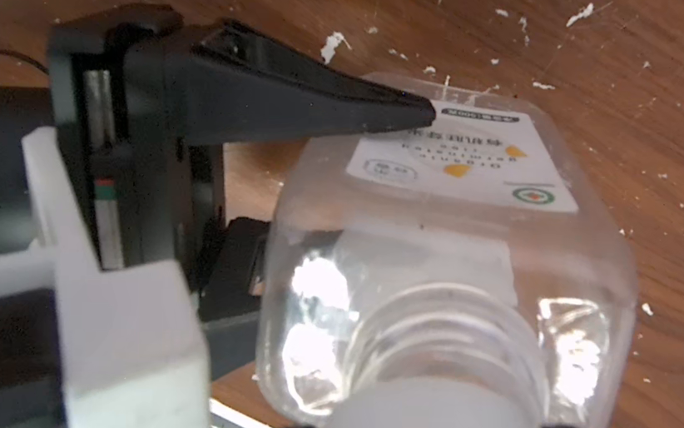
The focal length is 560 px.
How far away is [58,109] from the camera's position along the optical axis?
146mm

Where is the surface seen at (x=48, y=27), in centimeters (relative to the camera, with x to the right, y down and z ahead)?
(-12.6, -7.7, 25.2)

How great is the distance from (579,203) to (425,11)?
0.12 m

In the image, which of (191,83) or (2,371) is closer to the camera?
(2,371)

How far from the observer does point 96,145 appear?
15.1 centimetres

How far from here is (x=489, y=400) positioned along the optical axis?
90mm

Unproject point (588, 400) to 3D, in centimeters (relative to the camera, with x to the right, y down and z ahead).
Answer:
(5.6, 3.8, 12.5)

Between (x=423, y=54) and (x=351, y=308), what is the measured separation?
0.479 ft

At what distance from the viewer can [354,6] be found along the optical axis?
9.16 inches

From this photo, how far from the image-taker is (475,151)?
159 millimetres

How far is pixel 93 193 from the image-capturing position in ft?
0.51

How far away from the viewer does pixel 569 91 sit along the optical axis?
0.24 m

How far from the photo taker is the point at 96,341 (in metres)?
0.10

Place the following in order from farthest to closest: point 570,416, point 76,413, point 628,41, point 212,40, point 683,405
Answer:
point 683,405 > point 628,41 > point 212,40 > point 570,416 > point 76,413

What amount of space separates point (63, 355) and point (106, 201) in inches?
2.43

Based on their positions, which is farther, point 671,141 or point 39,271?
point 671,141

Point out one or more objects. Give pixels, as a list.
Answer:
- square bottle (448,232)
